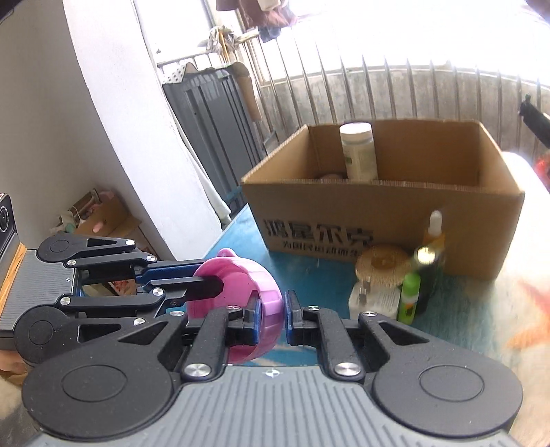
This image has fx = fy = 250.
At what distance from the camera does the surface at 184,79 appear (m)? 0.916 meters
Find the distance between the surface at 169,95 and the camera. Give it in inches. 35.8 inches
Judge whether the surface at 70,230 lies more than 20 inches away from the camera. yes
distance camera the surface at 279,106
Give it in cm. 183.7 centimeters
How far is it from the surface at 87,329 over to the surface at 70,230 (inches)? 43.1 inches
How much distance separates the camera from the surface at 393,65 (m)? 1.181 meters
